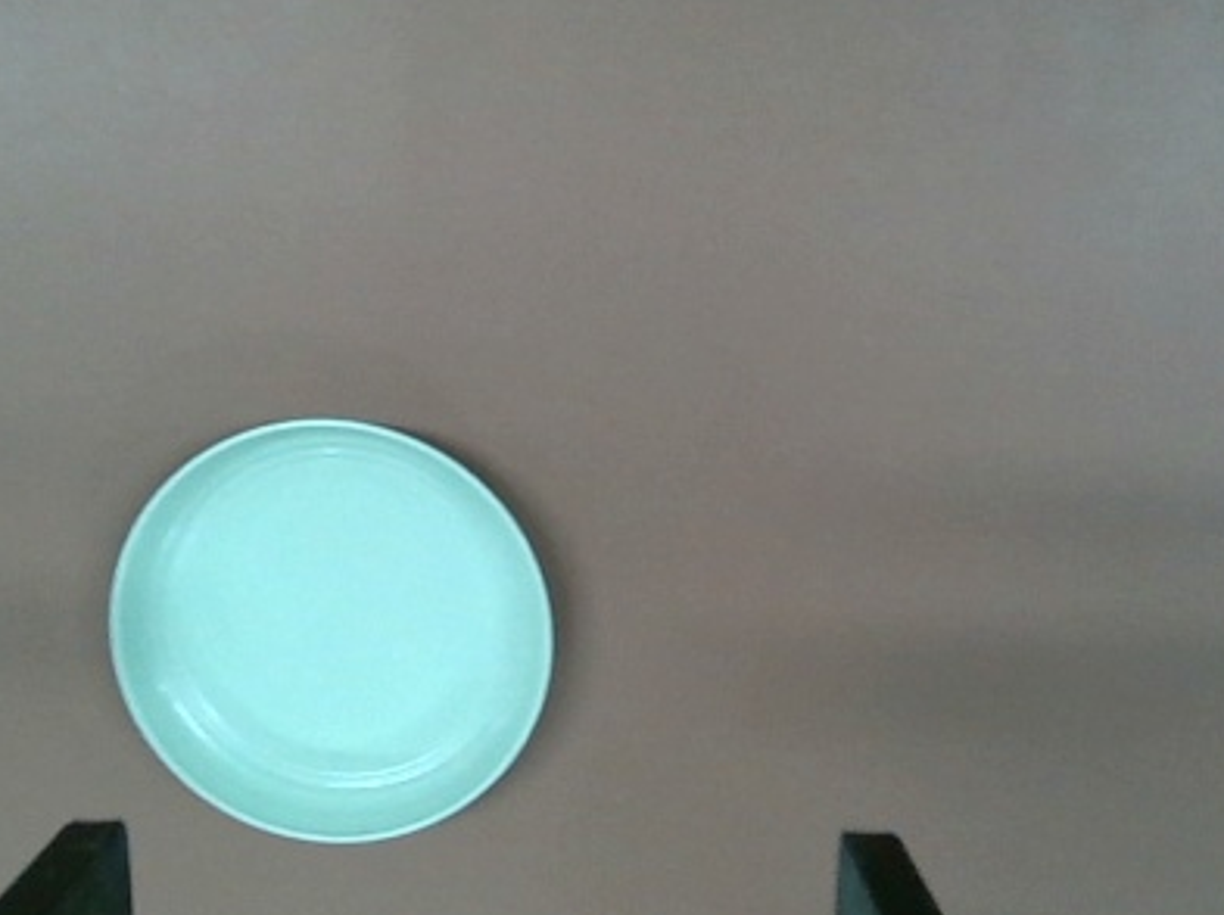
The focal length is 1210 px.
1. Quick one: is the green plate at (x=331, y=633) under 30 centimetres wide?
Yes
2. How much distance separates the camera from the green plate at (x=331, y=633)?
56.0 centimetres
